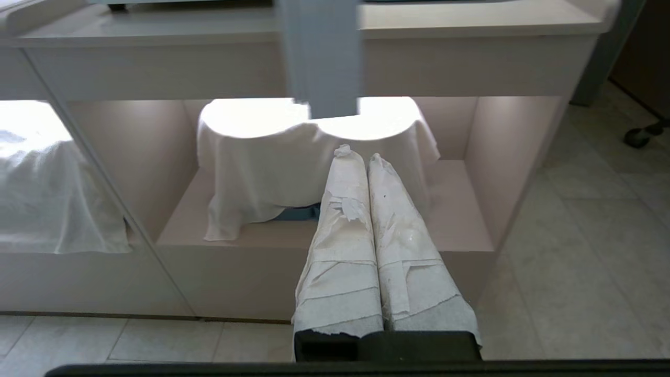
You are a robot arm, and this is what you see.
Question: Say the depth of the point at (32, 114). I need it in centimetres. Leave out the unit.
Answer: 89.9

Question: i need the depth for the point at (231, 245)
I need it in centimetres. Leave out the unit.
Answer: 83.0

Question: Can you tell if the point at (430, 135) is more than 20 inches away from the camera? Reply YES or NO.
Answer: YES

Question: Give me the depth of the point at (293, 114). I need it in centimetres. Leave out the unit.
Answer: 75.3

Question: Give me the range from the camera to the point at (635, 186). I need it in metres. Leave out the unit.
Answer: 1.498

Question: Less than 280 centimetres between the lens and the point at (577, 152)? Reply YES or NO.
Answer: YES

